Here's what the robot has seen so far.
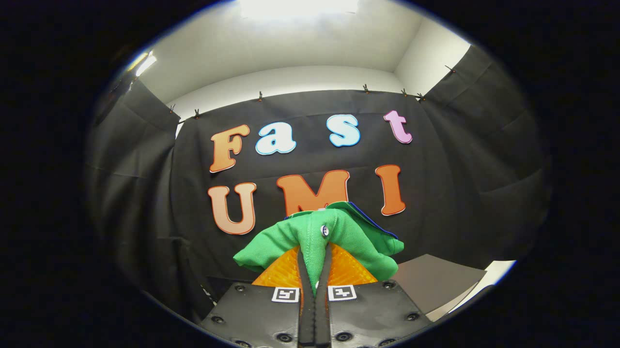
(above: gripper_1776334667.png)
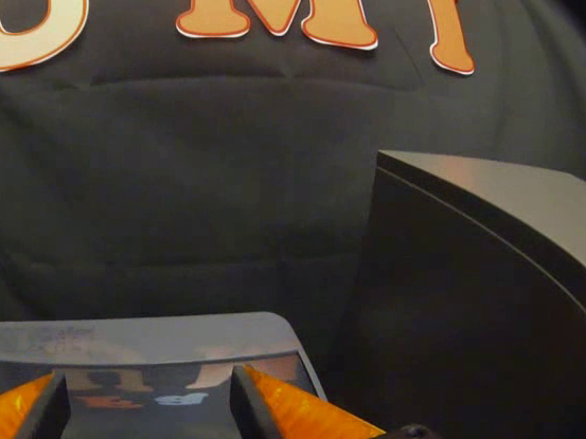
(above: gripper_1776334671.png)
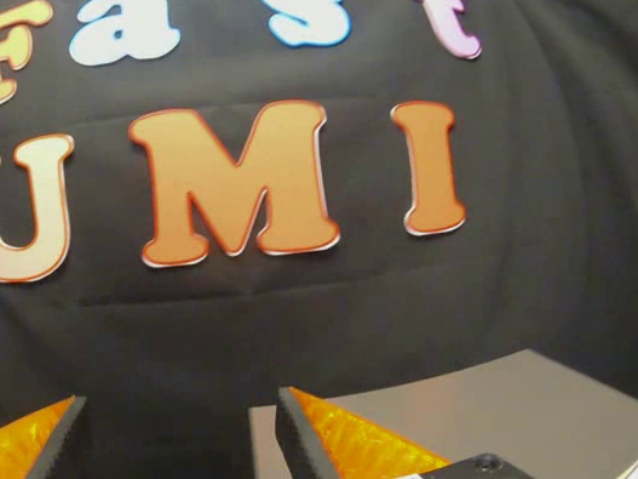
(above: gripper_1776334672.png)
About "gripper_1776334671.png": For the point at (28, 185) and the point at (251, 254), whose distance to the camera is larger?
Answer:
point at (251, 254)
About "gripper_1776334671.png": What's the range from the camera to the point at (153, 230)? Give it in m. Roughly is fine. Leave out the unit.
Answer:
0.58
